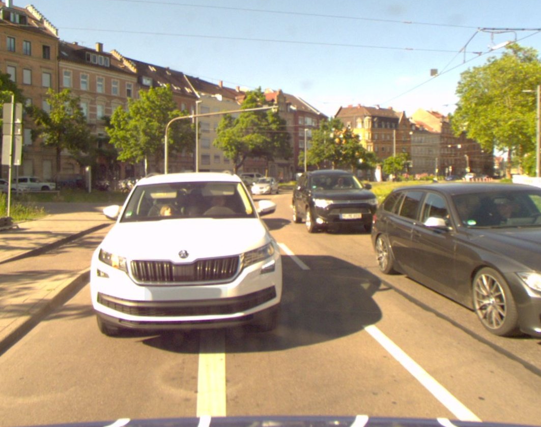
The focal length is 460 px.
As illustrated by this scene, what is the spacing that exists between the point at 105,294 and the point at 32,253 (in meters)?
7.18

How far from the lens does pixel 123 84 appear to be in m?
61.0

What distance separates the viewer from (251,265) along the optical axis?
13.8ft

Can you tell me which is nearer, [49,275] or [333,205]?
[49,275]

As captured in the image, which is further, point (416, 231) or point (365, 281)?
point (365, 281)

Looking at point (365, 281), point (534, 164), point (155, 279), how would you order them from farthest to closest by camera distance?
point (534, 164) > point (365, 281) > point (155, 279)

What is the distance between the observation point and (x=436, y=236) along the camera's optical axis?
553 centimetres

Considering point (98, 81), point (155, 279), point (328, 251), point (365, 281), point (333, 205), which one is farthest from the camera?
point (98, 81)

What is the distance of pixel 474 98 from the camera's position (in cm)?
6078

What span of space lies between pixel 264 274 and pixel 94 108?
5927 centimetres

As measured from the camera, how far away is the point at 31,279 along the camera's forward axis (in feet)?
24.1

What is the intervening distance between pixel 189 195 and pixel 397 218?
3.26 m

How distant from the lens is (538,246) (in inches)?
200

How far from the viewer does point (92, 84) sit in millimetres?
56586

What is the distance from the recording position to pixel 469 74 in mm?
65925

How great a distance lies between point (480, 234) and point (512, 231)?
1.17ft

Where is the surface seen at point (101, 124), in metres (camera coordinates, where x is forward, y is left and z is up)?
(58.16, 22.61, 11.78)

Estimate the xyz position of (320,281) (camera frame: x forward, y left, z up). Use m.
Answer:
(7.57, -0.72, -1.06)

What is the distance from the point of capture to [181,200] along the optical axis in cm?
537

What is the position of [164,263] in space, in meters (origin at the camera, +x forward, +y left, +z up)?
(4.02, 0.96, -0.43)

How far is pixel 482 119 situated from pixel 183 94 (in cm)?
4182

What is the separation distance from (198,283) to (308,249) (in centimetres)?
689

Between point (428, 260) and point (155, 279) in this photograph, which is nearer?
point (155, 279)
